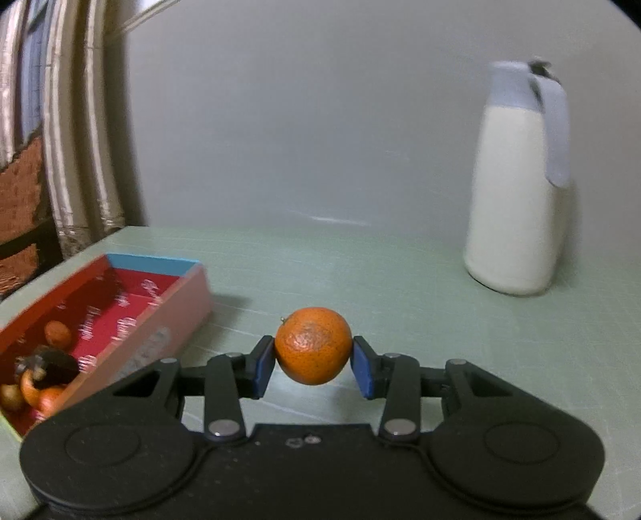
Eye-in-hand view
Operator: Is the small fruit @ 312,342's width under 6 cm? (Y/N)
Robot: Y.
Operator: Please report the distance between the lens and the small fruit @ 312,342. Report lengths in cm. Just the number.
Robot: 12.2
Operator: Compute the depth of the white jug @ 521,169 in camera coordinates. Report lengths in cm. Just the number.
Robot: 23.4
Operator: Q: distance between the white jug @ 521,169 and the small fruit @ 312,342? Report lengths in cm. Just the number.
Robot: 27.3
